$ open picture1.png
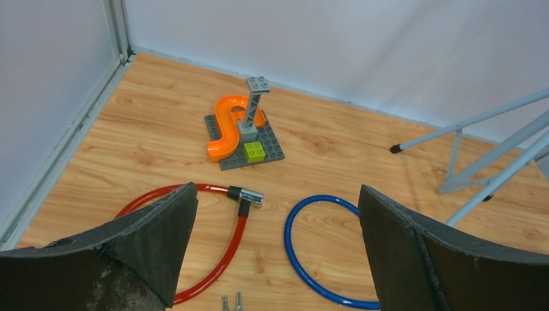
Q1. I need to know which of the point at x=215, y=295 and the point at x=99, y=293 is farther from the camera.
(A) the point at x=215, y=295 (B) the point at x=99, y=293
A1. A

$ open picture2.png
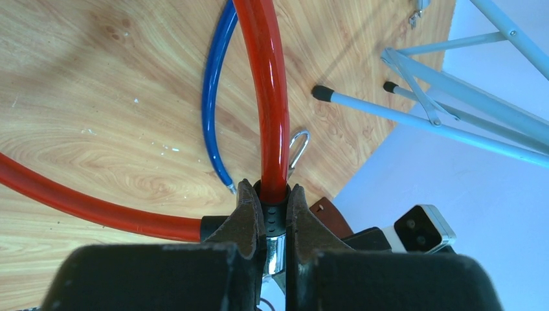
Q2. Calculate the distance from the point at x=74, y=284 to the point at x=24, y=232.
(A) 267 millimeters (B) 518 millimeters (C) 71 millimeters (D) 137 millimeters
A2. A

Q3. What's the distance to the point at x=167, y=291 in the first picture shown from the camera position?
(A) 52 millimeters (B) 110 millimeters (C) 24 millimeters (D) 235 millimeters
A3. B

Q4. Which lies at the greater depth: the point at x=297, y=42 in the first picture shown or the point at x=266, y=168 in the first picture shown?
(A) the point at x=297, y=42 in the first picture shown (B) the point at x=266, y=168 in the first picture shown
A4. A

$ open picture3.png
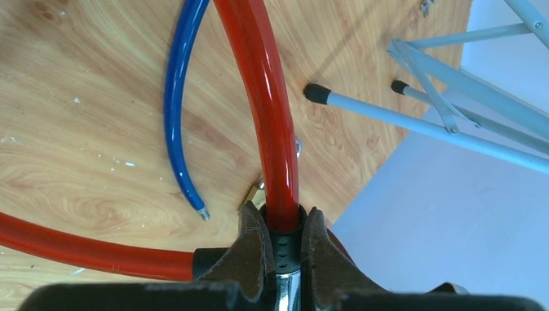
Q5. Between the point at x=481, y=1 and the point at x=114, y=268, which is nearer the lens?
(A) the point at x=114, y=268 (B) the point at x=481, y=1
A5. A

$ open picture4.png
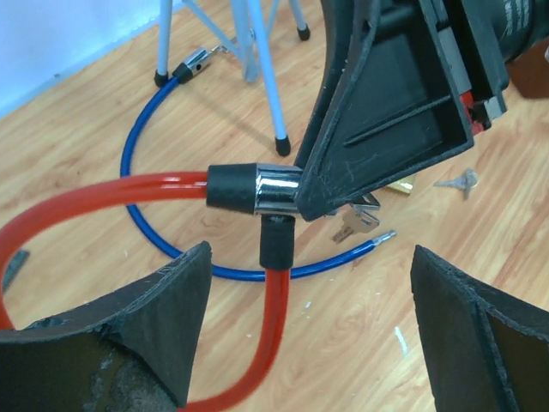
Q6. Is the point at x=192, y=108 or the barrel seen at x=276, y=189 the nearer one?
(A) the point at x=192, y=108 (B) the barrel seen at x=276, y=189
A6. B

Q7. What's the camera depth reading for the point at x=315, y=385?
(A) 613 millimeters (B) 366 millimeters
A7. B

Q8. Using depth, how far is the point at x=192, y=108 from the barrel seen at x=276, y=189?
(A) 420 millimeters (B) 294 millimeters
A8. A

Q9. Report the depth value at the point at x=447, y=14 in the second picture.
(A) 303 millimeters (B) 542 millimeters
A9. B

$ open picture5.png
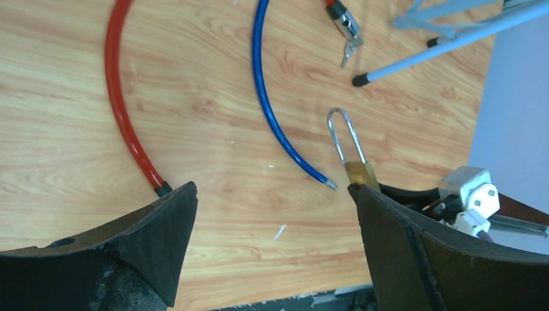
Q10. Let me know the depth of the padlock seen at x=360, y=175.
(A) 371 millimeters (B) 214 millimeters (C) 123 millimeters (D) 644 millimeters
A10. A

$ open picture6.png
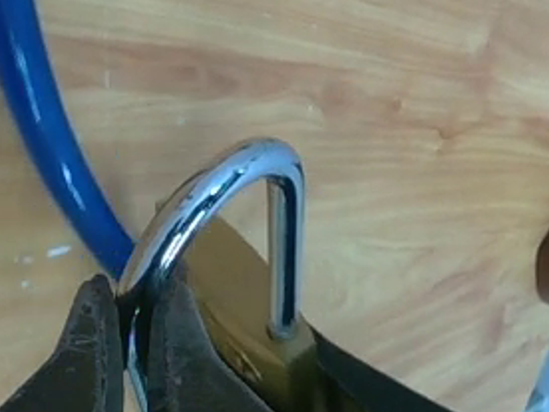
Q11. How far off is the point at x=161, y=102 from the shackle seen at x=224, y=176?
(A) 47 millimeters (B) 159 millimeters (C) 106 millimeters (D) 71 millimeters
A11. C

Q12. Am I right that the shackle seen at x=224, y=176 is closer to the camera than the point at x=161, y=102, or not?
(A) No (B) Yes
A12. B

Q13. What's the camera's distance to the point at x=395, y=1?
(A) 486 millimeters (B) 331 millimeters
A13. B

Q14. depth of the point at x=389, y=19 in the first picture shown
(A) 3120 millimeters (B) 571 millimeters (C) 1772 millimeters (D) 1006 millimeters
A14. B

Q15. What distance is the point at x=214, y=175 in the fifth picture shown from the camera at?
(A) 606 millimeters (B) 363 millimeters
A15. B

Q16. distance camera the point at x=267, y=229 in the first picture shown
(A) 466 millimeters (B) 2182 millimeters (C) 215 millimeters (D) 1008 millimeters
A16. A

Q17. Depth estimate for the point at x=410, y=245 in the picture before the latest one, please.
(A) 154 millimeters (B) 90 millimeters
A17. B

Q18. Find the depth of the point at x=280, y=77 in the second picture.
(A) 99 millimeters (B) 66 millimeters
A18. A

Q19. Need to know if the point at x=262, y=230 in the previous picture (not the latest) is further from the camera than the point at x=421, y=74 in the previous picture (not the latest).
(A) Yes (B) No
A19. B

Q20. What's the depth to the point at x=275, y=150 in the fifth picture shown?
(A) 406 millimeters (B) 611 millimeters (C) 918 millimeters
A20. A

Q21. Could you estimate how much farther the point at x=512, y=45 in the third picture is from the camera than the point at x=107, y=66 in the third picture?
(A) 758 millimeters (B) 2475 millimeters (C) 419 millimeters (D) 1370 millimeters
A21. C

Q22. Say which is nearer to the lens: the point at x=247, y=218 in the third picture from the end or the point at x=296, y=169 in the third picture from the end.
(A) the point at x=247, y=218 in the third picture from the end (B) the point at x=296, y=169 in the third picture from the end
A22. B

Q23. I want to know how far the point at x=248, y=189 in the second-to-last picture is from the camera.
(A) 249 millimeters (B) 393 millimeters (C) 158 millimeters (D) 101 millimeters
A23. B

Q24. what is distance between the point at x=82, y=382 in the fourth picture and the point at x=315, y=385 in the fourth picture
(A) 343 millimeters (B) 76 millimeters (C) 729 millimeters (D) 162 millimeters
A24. A

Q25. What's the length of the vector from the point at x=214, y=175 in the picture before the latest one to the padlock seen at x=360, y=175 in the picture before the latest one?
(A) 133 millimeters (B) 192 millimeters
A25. B

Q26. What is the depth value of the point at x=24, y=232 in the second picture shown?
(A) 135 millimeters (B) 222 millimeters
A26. B

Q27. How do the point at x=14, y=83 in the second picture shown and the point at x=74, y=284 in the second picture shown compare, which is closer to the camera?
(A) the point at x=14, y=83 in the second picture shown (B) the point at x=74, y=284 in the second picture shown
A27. B

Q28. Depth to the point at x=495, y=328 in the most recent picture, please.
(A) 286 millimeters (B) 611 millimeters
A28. B

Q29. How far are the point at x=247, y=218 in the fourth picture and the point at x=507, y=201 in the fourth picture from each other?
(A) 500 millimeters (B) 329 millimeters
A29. B

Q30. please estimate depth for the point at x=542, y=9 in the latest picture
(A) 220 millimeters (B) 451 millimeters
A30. B

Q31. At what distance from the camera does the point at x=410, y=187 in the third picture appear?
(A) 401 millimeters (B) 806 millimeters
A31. B

